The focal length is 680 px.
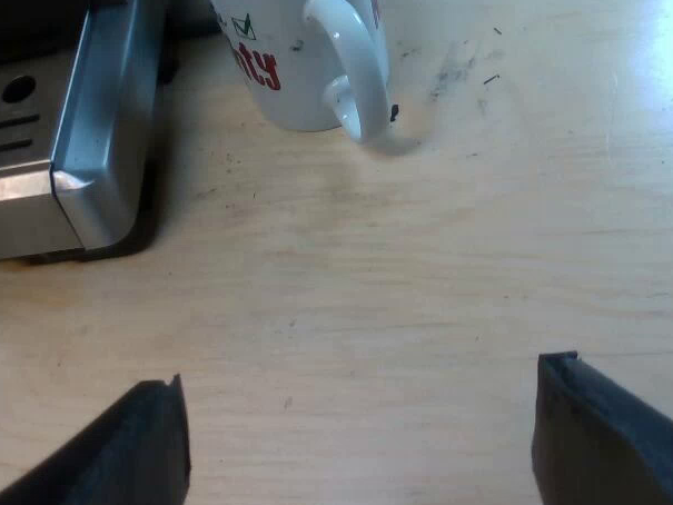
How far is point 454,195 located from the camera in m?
0.339

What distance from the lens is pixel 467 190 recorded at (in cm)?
33.9

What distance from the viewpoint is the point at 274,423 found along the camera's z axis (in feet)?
0.972

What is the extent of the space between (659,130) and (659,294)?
9.0 cm

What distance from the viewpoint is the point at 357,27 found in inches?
11.64

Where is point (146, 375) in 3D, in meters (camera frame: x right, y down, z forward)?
(-0.090, 0.058, 0.322)

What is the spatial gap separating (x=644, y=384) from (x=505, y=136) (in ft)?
0.466

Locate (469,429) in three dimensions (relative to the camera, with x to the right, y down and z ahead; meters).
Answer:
(0.055, 0.073, 0.277)

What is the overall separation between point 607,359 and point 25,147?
11.22 inches

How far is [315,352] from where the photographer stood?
31.0 cm

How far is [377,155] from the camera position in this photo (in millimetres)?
362

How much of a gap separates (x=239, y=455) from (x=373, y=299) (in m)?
0.091

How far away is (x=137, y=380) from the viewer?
322mm

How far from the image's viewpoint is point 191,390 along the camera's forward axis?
31.3 cm

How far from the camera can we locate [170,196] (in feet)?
1.236

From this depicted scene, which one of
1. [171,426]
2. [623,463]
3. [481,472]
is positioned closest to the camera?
[623,463]

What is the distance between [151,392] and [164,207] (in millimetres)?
282

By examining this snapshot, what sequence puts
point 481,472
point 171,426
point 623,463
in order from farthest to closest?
point 481,472
point 171,426
point 623,463

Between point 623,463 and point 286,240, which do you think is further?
point 286,240

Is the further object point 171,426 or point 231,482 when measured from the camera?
point 231,482

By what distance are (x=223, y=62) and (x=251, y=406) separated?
0.225 m

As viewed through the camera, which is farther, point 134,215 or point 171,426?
point 134,215

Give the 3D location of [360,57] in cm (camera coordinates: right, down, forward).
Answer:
(1.1, -8.5, 29.9)
